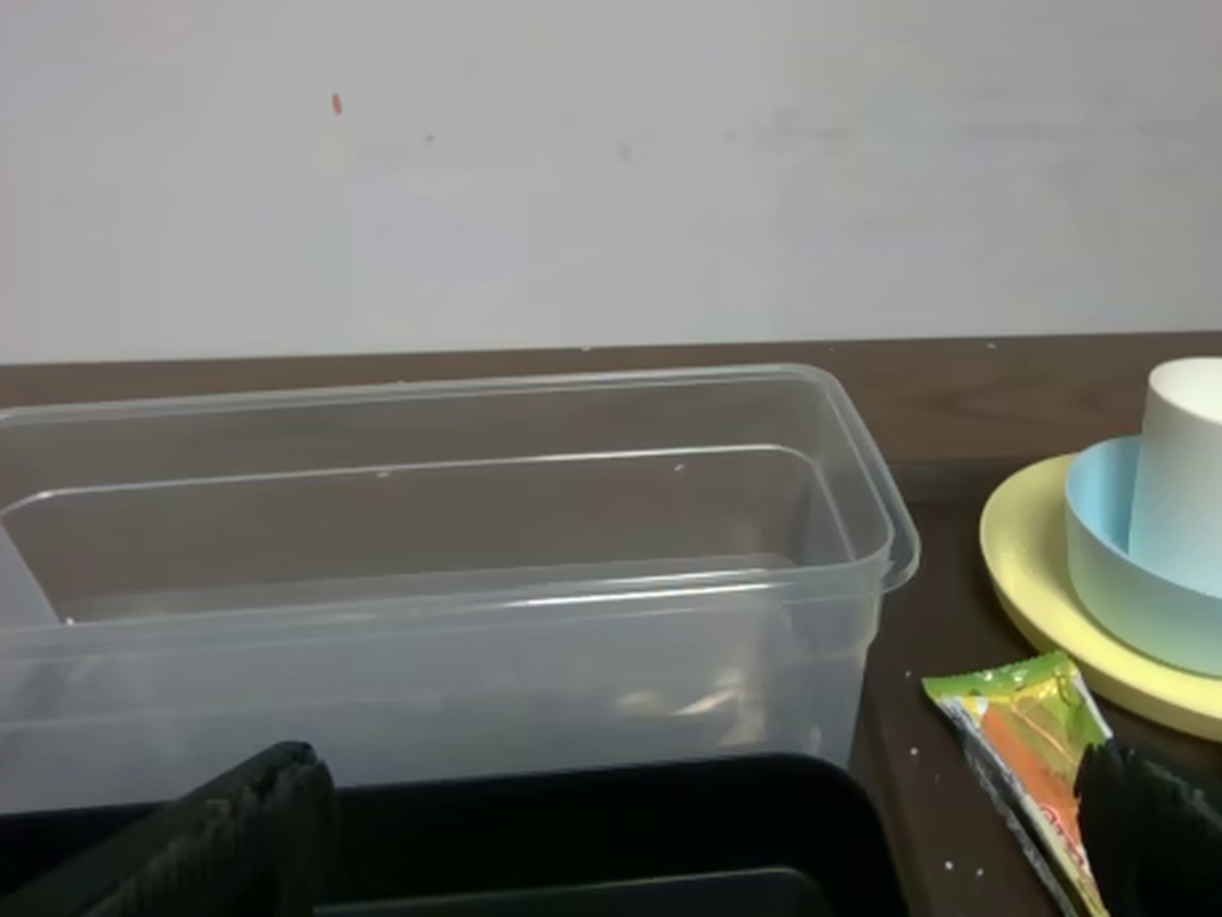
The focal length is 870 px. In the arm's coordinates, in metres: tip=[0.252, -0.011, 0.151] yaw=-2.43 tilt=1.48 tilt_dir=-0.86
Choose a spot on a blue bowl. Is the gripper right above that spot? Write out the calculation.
Blue bowl: at (1218, 636)
Going straight down, the gripper lands: below the image
Error right in the image ~ 0.183 m
Error up in the image ~ 0.167 m
Image right, in the arm's axes = (cos(yaw), sin(yaw)) = (cos(-2.43), sin(-2.43)) = (-0.757, -0.653)
Image up, in the arm's axes = (-sin(yaw), cos(yaw)) = (0.653, -0.757)
Move = error right * image right + error up * image up = 0.183 * (-0.757, -0.653) + 0.167 * (0.653, -0.757) = (-0.029, -0.246) m
New position = tip + move = (0.252, -0.011) + (-0.029, -0.246) = (0.223, -0.257) m
Distance to move = sqrt((-0.029)**2 + (-0.246)**2) = 0.248 m
Lined up (within 0.02 m)? 0.248 >= 0.02, so no
